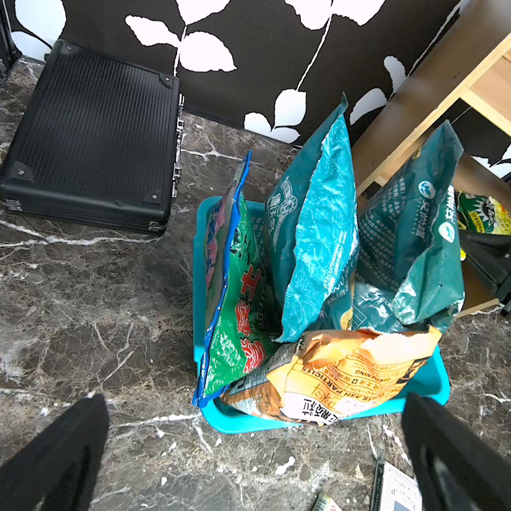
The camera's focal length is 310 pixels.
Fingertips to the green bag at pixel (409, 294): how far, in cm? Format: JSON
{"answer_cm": 20.0}
